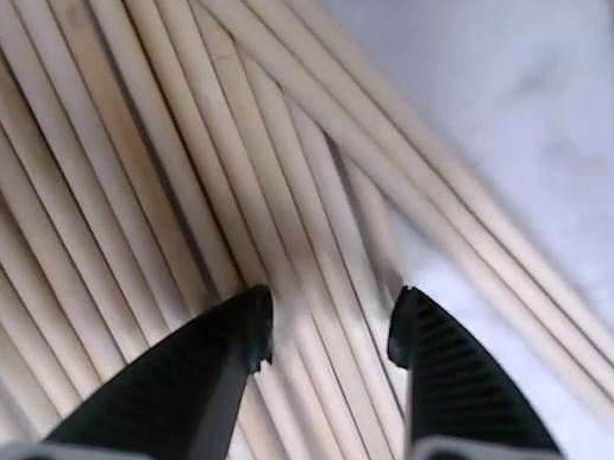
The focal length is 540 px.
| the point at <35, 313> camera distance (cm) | 12.4 |
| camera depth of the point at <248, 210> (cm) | 13.0 |
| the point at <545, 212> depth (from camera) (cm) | 14.0 |
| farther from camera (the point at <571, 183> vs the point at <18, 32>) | point at <571, 183> |
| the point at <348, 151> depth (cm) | 12.7 |
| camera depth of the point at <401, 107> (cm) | 12.4 |
